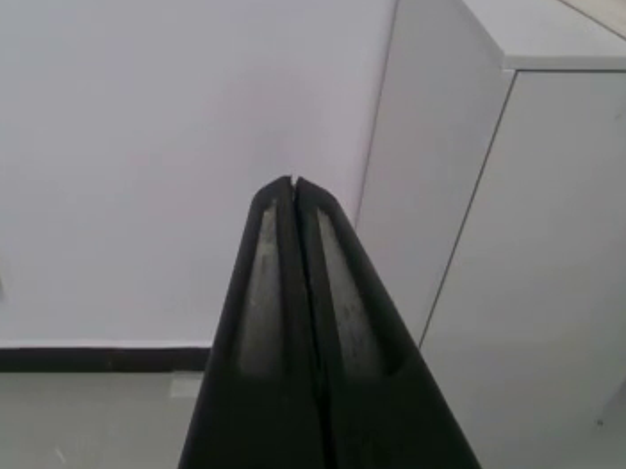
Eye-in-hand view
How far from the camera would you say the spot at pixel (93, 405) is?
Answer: Around 0.838 m.
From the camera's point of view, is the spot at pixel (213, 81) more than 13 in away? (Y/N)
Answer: Y.
